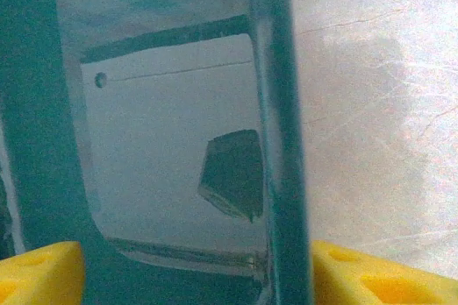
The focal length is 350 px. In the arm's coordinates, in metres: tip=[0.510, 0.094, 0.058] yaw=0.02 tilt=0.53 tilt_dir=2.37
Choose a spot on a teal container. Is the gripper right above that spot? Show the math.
Teal container: at (134, 115)
Going straight down, the gripper lands at: (226, 214)
Gap right in the picture ≈ -0.037 m
Gap up in the picture ≈ 0.037 m
Picture right, in the arm's axes = (cos(yaw), sin(yaw)) = (cos(0.02), sin(0.02)) = (1.000, 0.020)
Picture up, in the arm's axes = (-sin(yaw), cos(yaw)) = (-0.020, 1.000)
Move = gap right × picture right + gap up × picture up = -0.037 × (1.000, 0.020) + 0.037 × (-0.020, 1.000) = (-0.038, 0.036) m
Target = tip + move = (0.510, 0.094) + (-0.038, 0.036) = (0.472, 0.130) m
Distance to move = √((-0.038)² + 0.036²) = 0.052 m
Lined up (within 0.02 m)? 0.052 ≥ 0.02, so no
